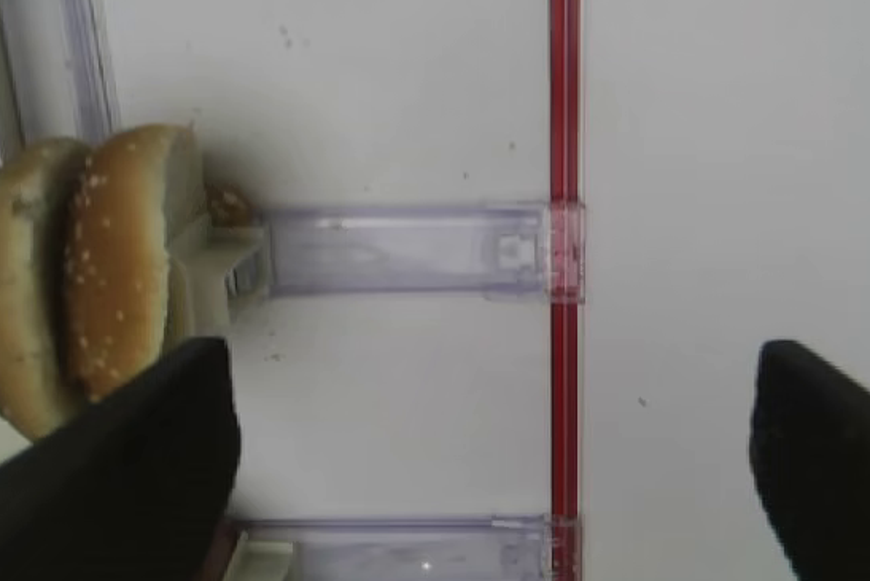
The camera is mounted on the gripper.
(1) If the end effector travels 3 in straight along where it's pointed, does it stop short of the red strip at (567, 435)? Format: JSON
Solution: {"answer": true}
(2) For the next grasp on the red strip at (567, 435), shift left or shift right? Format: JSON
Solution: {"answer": "right"}
